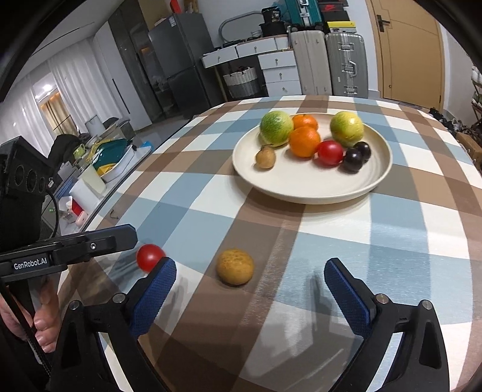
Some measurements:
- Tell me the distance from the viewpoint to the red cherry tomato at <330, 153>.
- 19.3 cm
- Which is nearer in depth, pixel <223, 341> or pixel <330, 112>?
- pixel <223, 341>
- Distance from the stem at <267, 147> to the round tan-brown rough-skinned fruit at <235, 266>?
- 15.5 cm
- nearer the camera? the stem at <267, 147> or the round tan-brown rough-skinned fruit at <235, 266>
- the round tan-brown rough-skinned fruit
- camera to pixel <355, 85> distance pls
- 138.6 cm
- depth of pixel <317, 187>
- 19.0 cm
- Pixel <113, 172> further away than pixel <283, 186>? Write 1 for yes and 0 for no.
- 1
